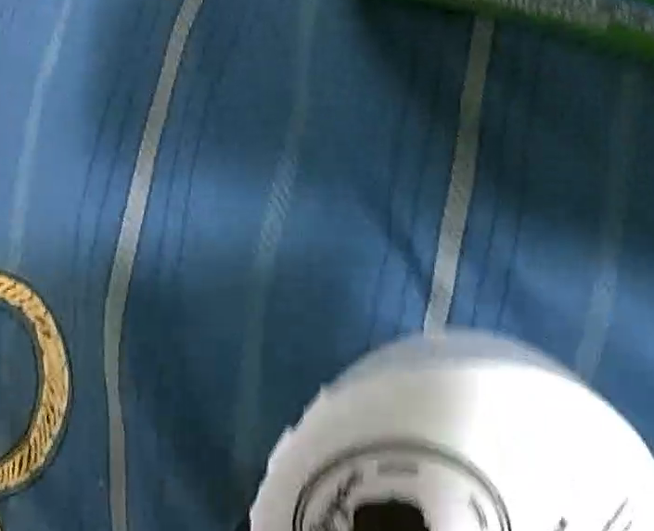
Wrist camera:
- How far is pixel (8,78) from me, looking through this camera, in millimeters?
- roughly 178 millimeters
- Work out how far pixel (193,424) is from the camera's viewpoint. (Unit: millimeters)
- roughly 167 millimeters
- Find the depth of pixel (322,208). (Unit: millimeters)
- roughly 161 millimeters
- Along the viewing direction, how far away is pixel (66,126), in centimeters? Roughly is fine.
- roughly 17 centimeters
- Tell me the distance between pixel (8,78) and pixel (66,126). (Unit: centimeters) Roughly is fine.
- roughly 4 centimeters
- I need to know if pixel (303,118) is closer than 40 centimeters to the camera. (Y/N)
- Y
